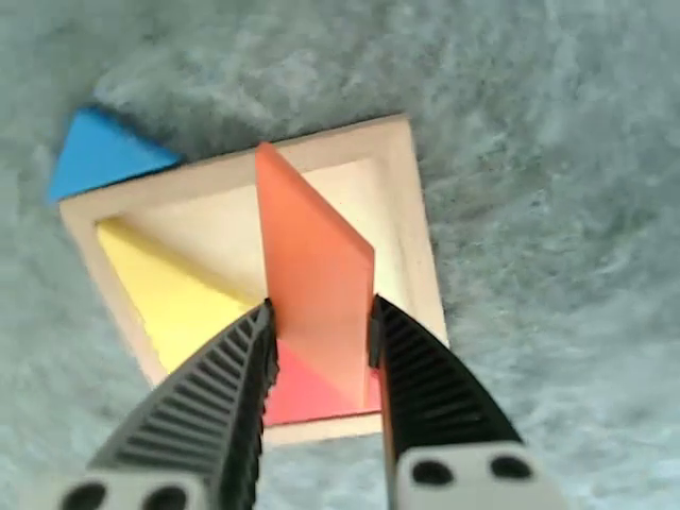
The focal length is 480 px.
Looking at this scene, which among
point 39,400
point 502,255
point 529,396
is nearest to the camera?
point 502,255

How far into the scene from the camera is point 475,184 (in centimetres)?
15.8

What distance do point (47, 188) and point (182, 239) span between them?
0.050 m

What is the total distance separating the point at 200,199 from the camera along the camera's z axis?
16.2cm

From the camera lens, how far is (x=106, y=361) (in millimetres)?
199

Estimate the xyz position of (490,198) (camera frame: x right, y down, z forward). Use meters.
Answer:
(0.051, -0.020, 0.159)

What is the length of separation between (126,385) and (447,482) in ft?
0.555

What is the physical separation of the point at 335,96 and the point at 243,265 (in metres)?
0.067

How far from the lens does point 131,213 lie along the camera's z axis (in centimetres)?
16.4

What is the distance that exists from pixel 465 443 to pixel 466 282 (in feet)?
0.325

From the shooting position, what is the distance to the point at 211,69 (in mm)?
150

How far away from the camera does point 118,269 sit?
0.575 ft

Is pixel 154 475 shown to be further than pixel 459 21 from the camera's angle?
No

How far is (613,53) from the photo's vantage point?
14.0 centimetres

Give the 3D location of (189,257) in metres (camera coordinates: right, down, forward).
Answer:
(-0.054, 0.000, 0.174)

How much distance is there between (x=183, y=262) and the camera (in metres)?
0.175

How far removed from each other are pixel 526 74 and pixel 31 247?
0.595 feet

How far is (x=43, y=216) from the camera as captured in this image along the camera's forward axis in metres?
0.174

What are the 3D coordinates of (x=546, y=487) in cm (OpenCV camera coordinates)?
(3.0, 3.3, 6.9)

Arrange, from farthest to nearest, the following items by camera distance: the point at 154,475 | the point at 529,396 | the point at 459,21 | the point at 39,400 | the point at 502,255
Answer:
the point at 39,400
the point at 529,396
the point at 502,255
the point at 459,21
the point at 154,475

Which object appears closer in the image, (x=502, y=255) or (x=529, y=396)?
(x=502, y=255)

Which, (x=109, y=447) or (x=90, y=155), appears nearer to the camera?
(x=109, y=447)
